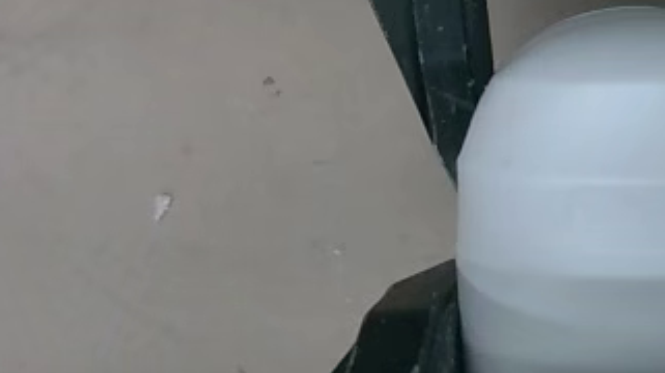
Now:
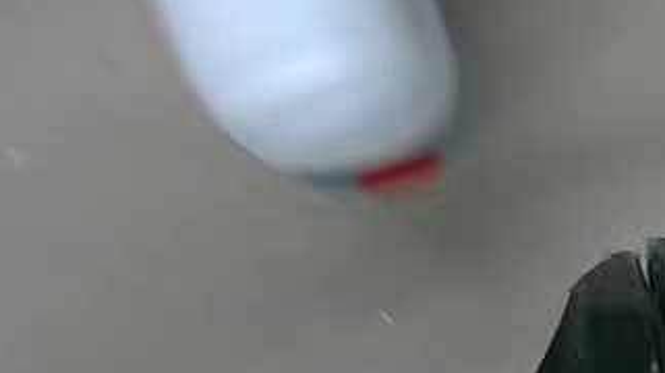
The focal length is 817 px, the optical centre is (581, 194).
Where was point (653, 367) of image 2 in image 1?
on the gripper
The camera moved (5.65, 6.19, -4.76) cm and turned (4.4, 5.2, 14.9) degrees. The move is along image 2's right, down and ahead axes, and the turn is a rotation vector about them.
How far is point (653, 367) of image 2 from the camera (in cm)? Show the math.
In image 1: it moves with the camera, so can't triangulate
Estimated depth ~ 7.1 cm
